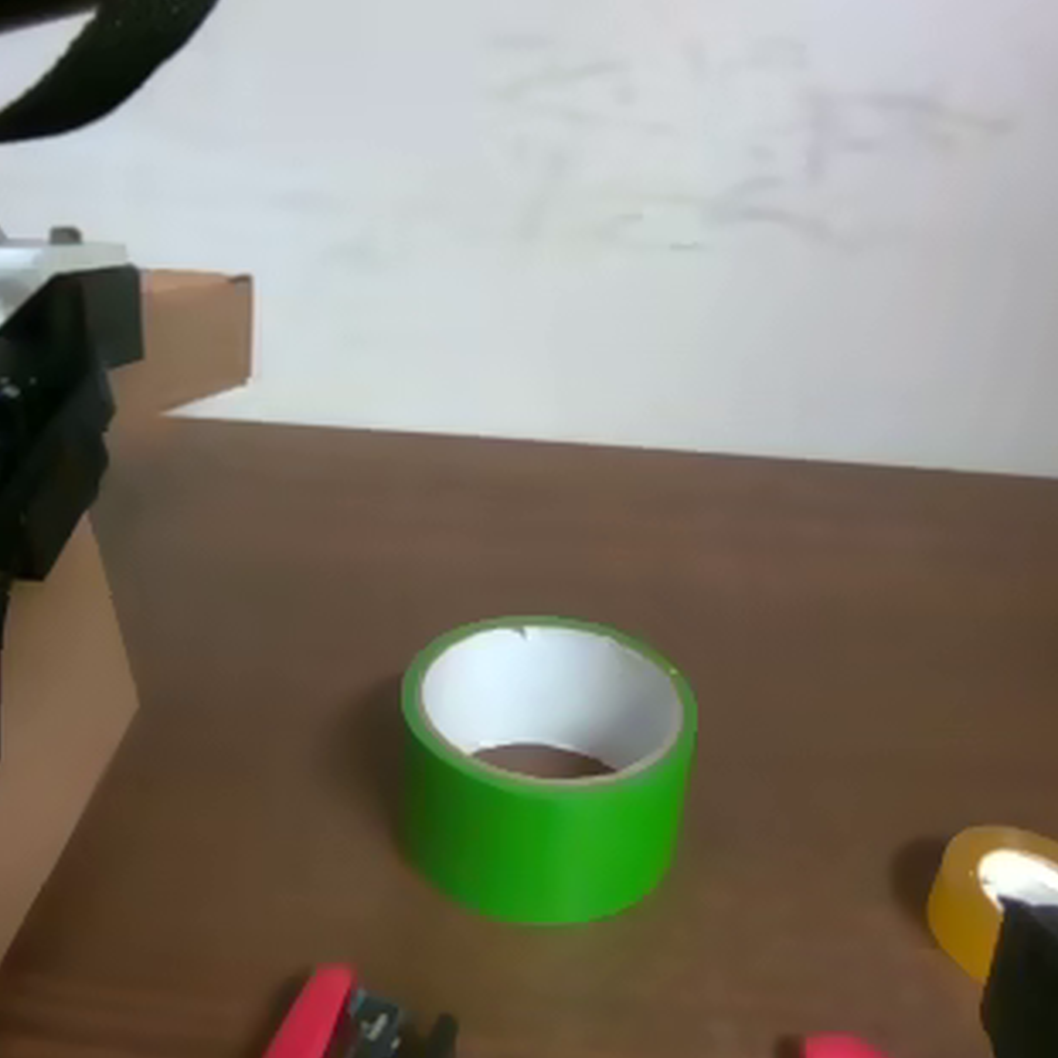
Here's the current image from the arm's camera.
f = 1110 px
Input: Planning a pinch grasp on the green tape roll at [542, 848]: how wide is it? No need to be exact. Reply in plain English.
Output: Just about 0.08 m.
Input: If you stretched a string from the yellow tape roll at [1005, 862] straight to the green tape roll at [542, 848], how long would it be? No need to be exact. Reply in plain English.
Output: That's roughly 0.14 m.
